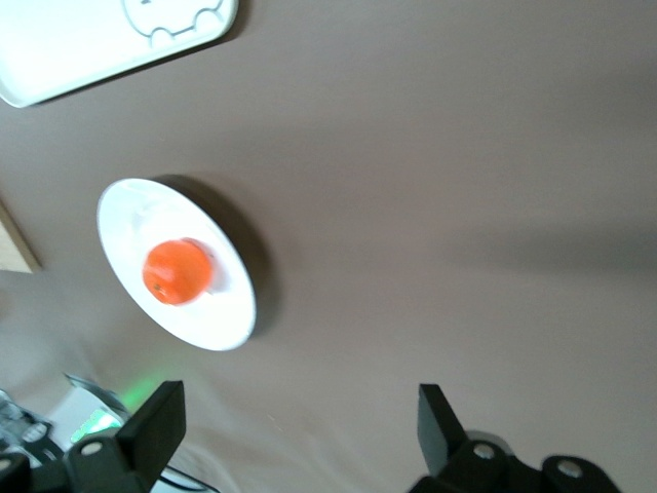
[INFO] vertical error from the gripper axis to the plate @ 142,213, wrist view (centimeters): up 6.6
[INFO] left/right shift for the plate @ 142,213 (centimeters): left 19.8
[INFO] fingertip-to-orange lateral offset (centimeters): left 14.1
[INFO] fingers-to-orange vertical offset, tool frame (centimeters): up 0.8
